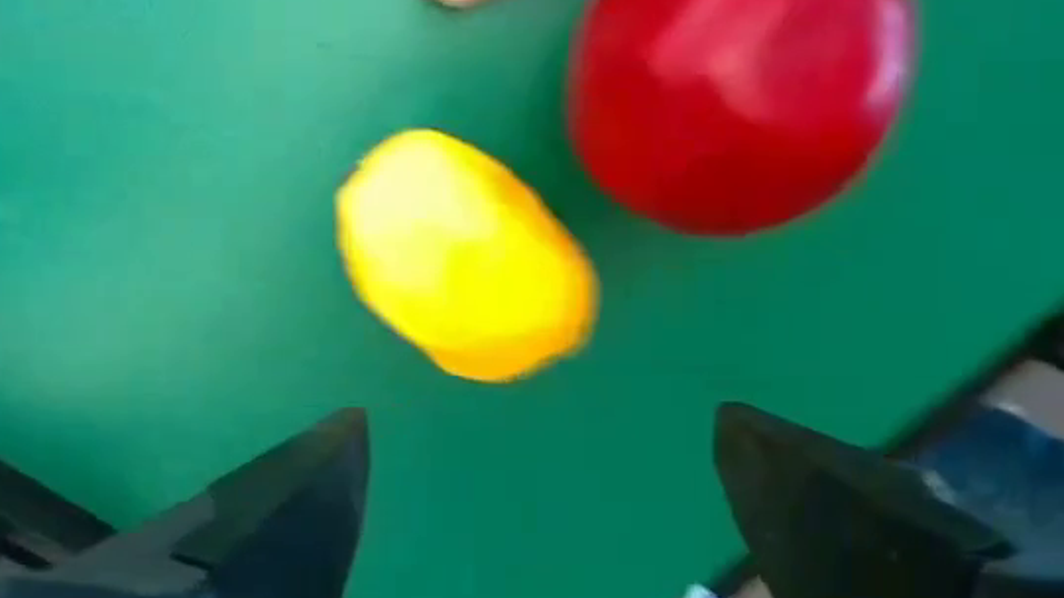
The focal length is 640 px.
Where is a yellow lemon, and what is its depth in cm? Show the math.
Position in the image: (465, 252)
Opposite edges: (354, 170), (575, 351)
Size in pixels = sqrt((575 - 354)^2 + (351 - 170)^2) = 286 px
Real size ≈ 7.0 cm
Depth = focal length * real size / size in pixels = 640 * 7.0 / 286 = 15.7 cm
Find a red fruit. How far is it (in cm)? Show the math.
Position in the image: (740, 85)
Opposite edges: (569, 101), (901, 101)
Size in pixels = 901 - 569 = 332 px
Real size ≈ 6.7 cm
Depth = focal length * real size / size in pixels = 640 * 6.7 / 332 = 12.9 cm
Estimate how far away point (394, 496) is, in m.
0.22
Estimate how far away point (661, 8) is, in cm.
12.2
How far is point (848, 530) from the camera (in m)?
0.07
